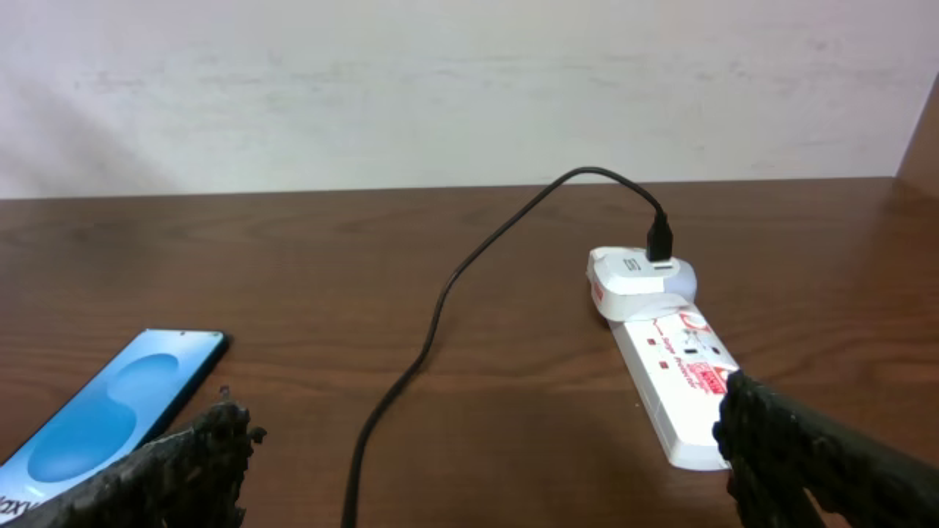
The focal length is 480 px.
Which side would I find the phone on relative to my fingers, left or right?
left
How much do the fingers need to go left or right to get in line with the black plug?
right: 134 millimetres
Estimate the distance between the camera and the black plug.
329 millimetres
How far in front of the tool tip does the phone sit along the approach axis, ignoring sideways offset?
161 millimetres
